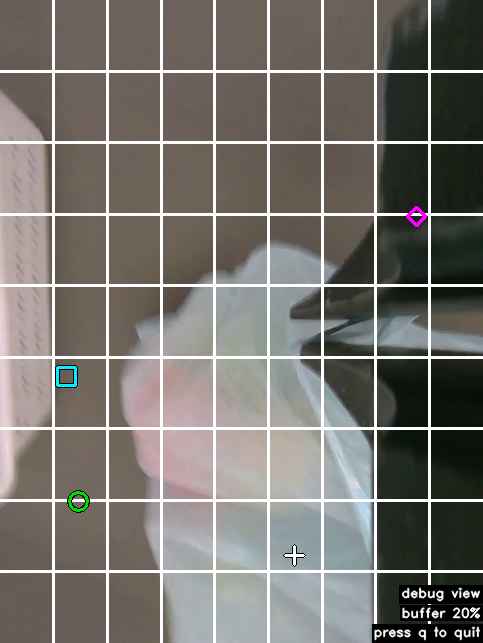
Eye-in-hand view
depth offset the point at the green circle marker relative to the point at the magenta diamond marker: 39.3 centimeters
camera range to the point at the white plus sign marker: 33.4 centimeters
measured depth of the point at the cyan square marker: 39.4 centimeters
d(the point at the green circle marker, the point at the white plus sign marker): 24.0 centimeters
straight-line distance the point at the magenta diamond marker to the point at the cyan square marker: 41.5 centimeters
